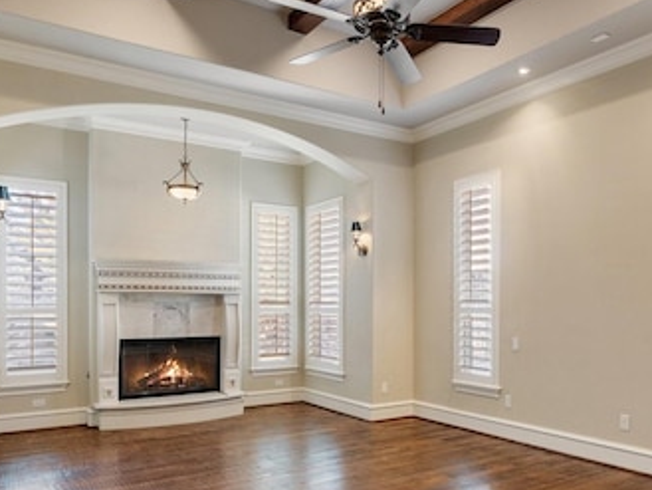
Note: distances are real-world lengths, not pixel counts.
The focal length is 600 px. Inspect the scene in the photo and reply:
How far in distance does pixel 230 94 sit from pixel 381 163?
192cm

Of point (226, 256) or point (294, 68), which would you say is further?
point (226, 256)

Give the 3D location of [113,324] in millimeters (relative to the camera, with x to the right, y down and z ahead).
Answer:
(-2317, 901, 6836)

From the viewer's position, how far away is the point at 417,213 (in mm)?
7128

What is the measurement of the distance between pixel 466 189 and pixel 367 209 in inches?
48.7

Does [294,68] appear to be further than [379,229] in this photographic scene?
No

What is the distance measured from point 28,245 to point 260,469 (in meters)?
3.73

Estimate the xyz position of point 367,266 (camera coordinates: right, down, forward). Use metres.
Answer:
(0.51, 0.27, 7.01)

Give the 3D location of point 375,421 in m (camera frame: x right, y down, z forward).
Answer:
(0.58, 2.03, 6.67)

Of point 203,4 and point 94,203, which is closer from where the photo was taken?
point 203,4

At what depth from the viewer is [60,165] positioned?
7.03 meters

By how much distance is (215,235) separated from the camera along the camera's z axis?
757cm

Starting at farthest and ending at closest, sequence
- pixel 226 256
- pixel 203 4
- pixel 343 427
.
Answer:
pixel 226 256 → pixel 343 427 → pixel 203 4

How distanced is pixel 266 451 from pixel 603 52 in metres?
4.55

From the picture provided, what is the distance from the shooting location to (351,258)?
7395mm

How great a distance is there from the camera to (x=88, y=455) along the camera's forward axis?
549 cm

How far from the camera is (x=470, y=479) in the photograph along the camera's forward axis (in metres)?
4.41

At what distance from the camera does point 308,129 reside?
258 inches

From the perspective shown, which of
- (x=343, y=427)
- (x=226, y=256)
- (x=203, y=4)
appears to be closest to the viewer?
(x=203, y=4)

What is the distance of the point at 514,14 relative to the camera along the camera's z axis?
512cm

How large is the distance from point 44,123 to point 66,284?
175 cm

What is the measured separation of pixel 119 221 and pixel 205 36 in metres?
2.63

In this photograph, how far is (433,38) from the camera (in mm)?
3810
